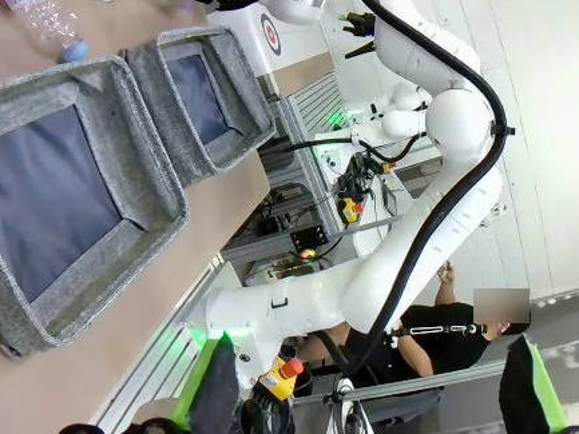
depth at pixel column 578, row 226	327.8 centimetres
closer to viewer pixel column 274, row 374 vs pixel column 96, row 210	pixel column 96, row 210
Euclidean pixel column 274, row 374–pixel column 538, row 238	307.4 centimetres
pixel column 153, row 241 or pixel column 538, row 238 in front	pixel column 153, row 241
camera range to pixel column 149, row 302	59.6 centimetres
